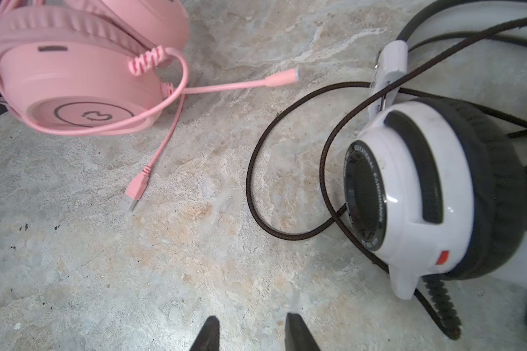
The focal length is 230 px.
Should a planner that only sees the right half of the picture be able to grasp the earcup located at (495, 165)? yes
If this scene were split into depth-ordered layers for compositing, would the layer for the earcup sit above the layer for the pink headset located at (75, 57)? yes
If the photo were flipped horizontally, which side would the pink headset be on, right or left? right
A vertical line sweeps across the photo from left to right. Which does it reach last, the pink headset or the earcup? the earcup
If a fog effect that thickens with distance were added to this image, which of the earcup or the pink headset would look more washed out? the pink headset
